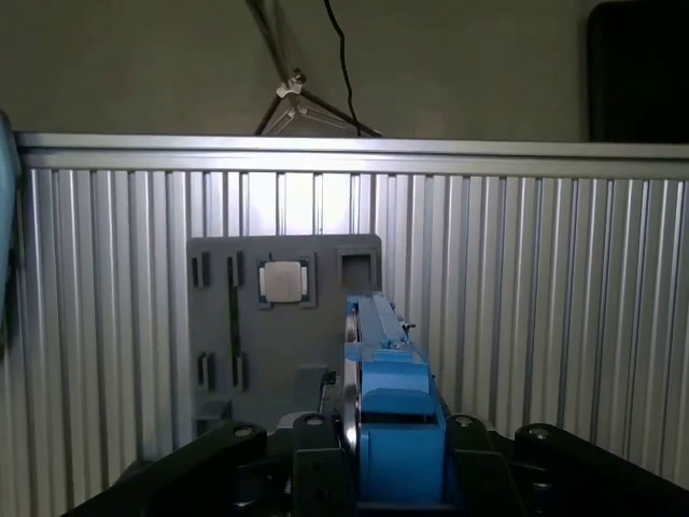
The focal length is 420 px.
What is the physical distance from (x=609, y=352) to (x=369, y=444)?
47.9 centimetres

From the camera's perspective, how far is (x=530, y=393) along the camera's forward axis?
0.474m

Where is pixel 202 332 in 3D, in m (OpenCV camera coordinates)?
(-0.155, 0.077, 0.453)

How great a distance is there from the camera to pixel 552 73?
4.014 feet

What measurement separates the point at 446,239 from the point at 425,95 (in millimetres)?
883

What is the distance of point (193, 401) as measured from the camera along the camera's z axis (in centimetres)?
45.9

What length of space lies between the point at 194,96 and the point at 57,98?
0.390m

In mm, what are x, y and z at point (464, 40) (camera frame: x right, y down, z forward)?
(341, -638, 1211)

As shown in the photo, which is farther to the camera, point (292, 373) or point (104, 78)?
point (104, 78)

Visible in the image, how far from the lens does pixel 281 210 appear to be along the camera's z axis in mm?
453

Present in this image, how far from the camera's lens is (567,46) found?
122.4 cm

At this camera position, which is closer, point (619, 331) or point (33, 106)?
point (619, 331)

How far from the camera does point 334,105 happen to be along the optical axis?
1.191 meters

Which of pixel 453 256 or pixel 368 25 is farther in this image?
pixel 368 25

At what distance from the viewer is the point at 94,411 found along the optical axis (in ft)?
1.519

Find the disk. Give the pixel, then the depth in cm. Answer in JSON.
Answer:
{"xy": [350, 393], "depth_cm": 11.7}

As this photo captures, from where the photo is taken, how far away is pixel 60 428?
0.464 meters

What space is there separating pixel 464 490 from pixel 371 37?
4.309 feet
